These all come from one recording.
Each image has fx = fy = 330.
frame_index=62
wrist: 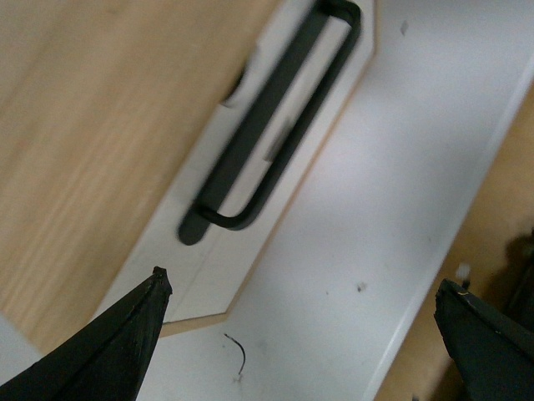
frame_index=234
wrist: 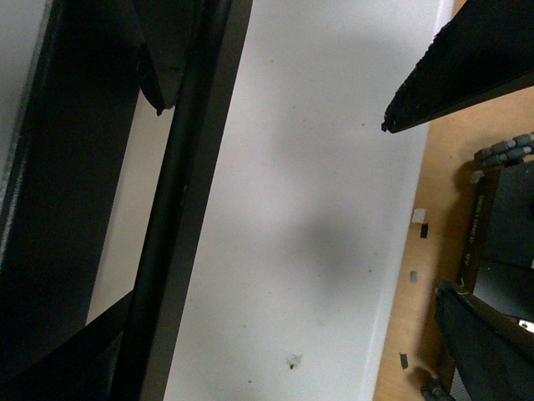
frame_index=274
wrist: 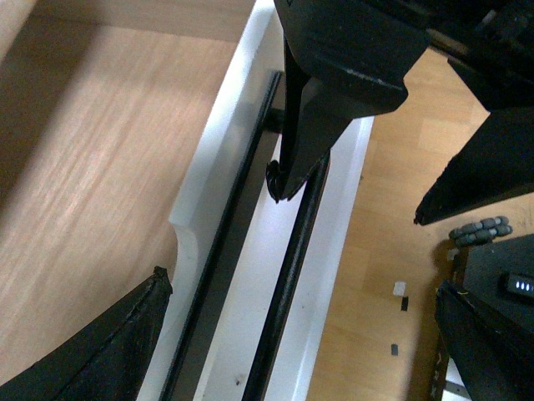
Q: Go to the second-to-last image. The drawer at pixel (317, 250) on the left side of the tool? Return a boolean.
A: False
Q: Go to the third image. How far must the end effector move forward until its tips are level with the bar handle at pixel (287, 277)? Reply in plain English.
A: About 20 mm along the axis.
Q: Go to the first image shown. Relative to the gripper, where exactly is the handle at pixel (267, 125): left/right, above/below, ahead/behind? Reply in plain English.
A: 8 mm left, 10 mm up and 124 mm forward in the gripper frame.
